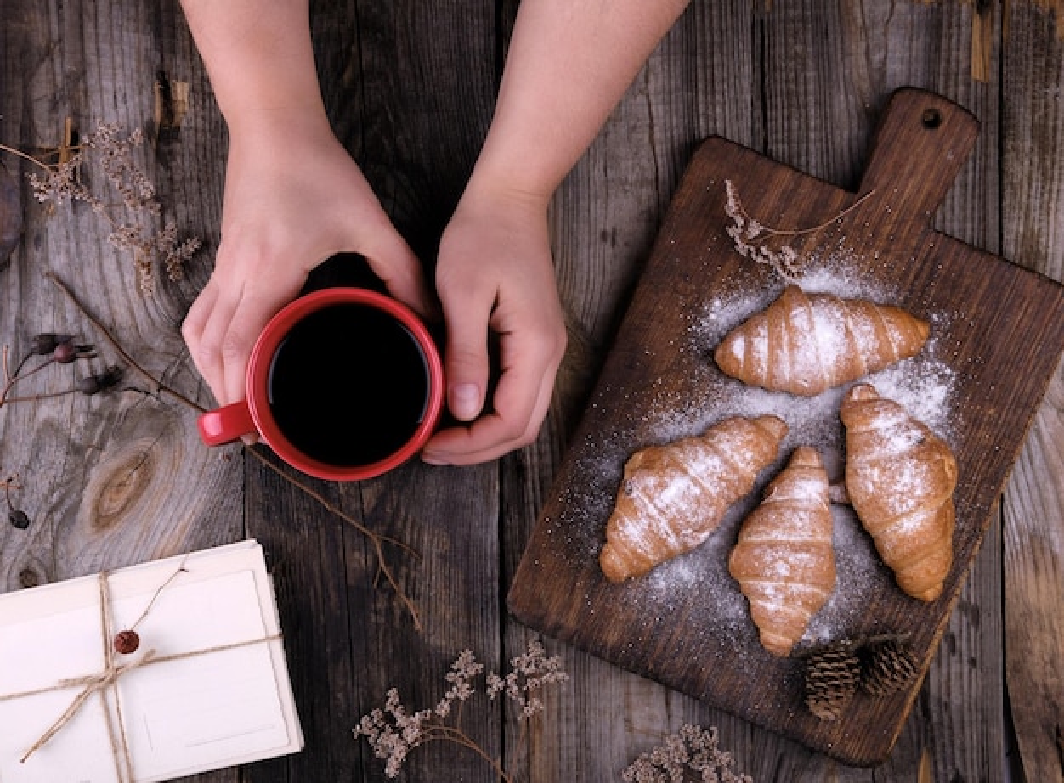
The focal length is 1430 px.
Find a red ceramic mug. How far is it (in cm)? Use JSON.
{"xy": [339, 386], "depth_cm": 65.0}
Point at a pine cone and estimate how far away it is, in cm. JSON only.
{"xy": [831, 680], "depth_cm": 74.0}
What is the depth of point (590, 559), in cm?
75.9
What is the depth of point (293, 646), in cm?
77.7
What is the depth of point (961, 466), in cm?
76.0
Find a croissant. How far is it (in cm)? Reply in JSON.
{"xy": [901, 490], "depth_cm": 73.5}
